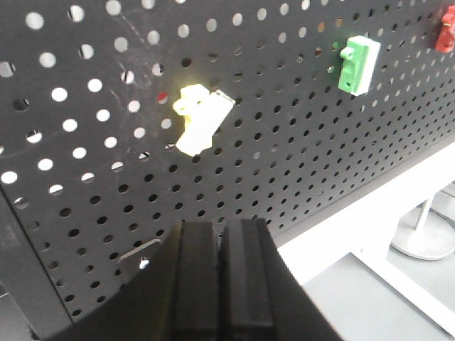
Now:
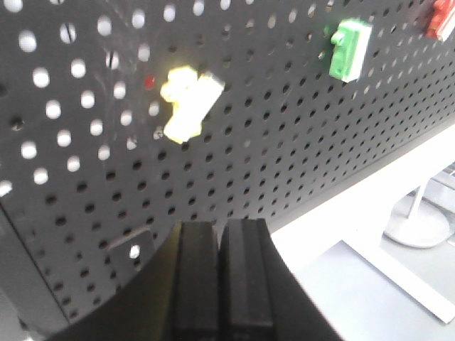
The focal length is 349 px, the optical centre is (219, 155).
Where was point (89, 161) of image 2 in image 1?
[103, 173]
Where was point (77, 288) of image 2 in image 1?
[87, 299]
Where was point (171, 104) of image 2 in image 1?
[183, 117]
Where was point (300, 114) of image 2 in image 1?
[309, 127]
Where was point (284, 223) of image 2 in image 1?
[292, 236]
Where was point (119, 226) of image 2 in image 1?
[129, 238]
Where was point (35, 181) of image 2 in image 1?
[50, 193]
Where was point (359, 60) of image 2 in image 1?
[368, 74]
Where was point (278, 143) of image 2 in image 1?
[287, 155]
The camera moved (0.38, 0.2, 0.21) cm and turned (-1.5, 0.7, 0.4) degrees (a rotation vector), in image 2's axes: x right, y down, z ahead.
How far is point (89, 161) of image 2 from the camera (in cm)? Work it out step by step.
Match in image 1: (103, 173)
Lens distortion: small
With the camera's turn undone = (103, 173) rotated by (1.5, -0.7, -0.4) degrees = (98, 165)
Shift in x = 98 − 89 = 9 px, too small to triangulate
Depth ≈ 18.5 cm
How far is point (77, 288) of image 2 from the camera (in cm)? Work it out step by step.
Match in image 1: (87, 299)
Lens distortion: small
With the camera's turn undone = (87, 299) rotated by (1.5, -0.7, -0.4) degrees = (84, 290)
Shift in x = 84 − 77 = 7 px, too small to triangulate
Depth ≈ 22.1 cm
